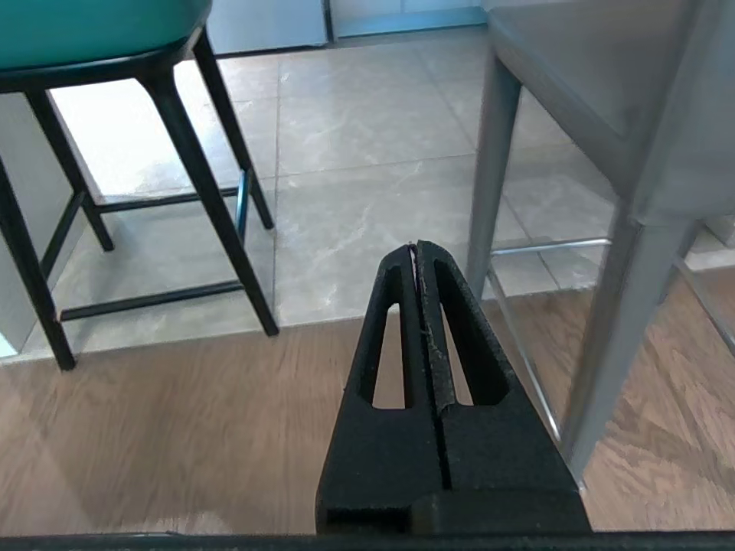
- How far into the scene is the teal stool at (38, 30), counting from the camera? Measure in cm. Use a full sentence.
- The range from the camera to the teal stool at (38, 30) is 56.7 centimetres.
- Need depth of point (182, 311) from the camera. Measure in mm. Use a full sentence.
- The z-distance from the camera to point (182, 311) is 1043 millimetres.
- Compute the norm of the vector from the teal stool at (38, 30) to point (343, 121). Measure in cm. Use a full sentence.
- The estimated distance from point (343, 121) to the teal stool at (38, 30) is 116.7 centimetres.
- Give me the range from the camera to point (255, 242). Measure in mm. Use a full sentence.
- Along the camera's viewing axis, point (255, 242) is 1208 millimetres out.
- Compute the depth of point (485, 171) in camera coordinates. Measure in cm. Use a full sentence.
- The camera sees point (485, 171) at a depth of 74.0 centimetres.
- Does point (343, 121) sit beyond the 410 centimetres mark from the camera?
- no
